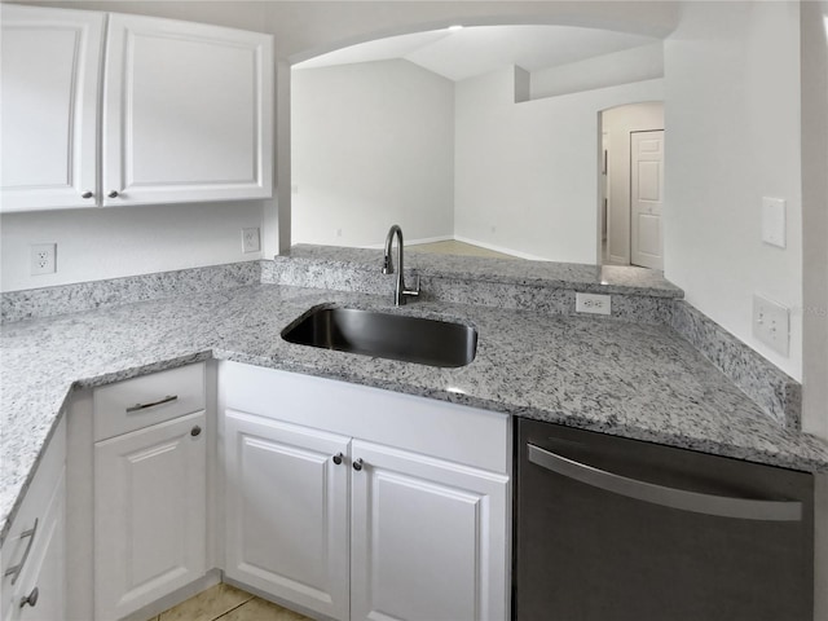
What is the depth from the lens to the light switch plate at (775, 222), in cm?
109.9
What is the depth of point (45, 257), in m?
1.855
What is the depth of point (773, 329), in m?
1.117
